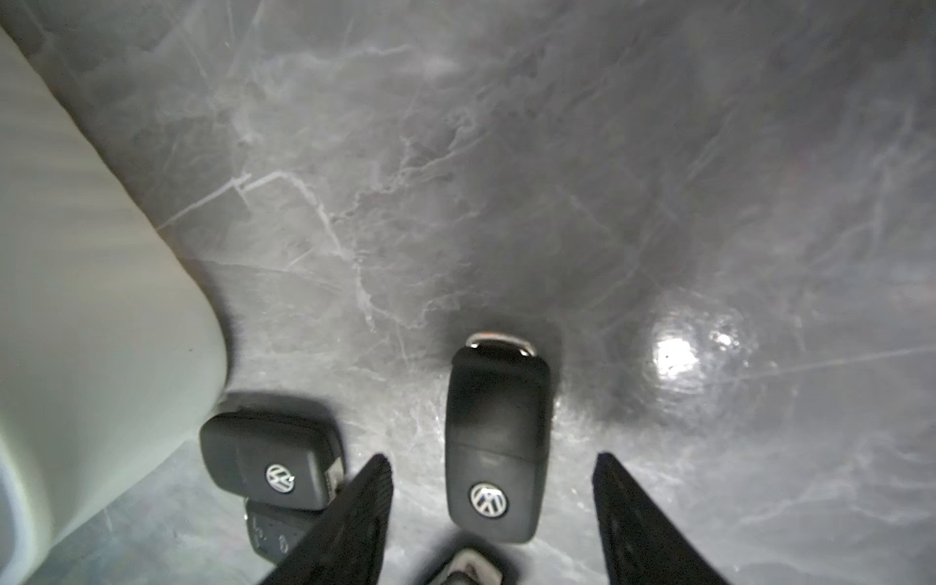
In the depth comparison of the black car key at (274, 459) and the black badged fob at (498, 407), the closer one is the black badged fob.
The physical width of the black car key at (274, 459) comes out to 0.035m.
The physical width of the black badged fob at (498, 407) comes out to 0.032m.
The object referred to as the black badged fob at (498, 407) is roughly 0.066m long.
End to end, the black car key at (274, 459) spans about 0.063m.
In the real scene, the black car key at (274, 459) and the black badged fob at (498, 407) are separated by 0.097m, point to point.
